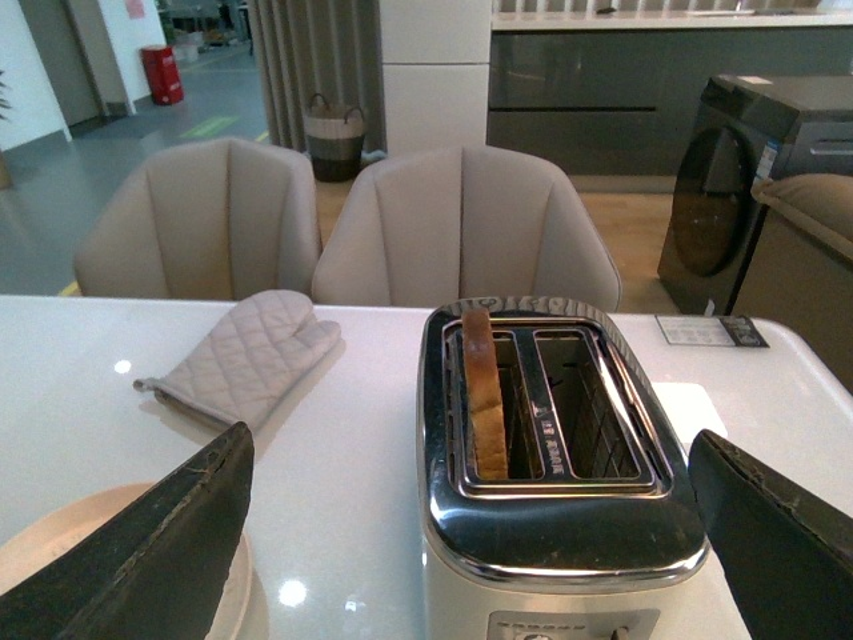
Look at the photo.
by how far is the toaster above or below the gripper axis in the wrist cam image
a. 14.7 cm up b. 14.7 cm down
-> b
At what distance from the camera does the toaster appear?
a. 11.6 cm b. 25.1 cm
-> b
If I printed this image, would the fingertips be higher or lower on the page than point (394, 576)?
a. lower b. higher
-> b
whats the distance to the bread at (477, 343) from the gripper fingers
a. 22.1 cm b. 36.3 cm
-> a
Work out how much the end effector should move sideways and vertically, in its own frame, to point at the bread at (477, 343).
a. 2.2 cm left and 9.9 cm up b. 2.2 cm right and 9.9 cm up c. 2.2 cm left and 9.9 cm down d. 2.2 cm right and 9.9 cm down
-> d
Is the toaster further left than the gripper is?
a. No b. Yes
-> a
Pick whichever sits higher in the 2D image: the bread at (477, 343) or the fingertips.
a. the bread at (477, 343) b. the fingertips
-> a
